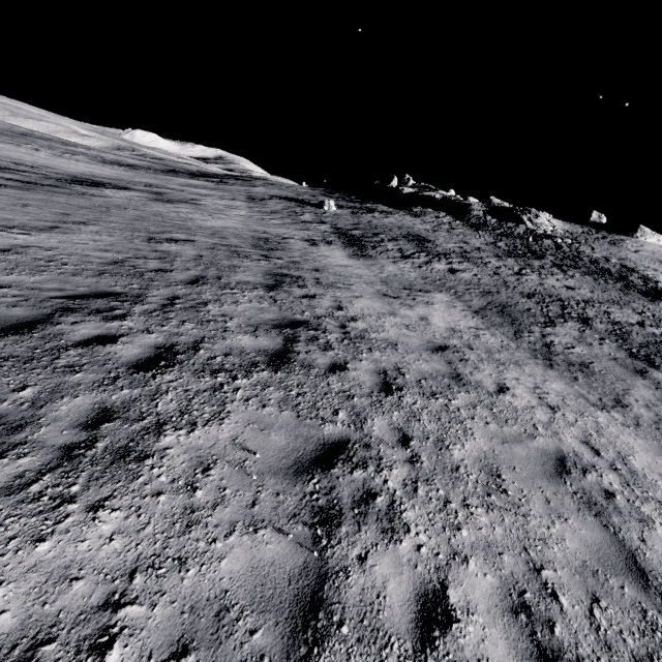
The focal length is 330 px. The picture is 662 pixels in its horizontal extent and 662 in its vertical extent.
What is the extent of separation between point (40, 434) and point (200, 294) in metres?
4.97

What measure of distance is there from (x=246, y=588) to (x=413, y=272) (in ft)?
56.0

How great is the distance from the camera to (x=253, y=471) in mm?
3898

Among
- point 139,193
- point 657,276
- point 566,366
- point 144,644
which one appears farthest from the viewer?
point 657,276

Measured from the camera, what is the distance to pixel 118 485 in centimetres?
330

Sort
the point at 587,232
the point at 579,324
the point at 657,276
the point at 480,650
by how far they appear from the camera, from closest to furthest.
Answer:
the point at 480,650
the point at 579,324
the point at 657,276
the point at 587,232

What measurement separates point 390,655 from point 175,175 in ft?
148

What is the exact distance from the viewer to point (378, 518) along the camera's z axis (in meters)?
3.76

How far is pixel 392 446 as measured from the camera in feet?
16.1

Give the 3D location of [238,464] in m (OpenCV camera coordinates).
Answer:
(-1.10, 1.59, 3.92)

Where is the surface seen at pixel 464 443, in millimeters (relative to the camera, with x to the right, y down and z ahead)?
(2199, 1842, 5434)

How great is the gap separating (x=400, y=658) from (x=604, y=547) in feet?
10.8

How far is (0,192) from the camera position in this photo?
39.1ft

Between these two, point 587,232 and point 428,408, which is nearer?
point 428,408

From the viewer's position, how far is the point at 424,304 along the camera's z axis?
13.1 m

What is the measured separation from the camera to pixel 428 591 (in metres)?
3.19

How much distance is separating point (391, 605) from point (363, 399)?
308 cm

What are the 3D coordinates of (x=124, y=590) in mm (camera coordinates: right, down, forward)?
(-1617, 2030, 2594)

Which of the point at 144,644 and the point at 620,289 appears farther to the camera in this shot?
the point at 620,289

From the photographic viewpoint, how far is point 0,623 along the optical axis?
224 centimetres

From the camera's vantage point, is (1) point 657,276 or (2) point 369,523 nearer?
(2) point 369,523

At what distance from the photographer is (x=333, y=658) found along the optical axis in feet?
8.41

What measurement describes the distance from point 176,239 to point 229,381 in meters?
9.18
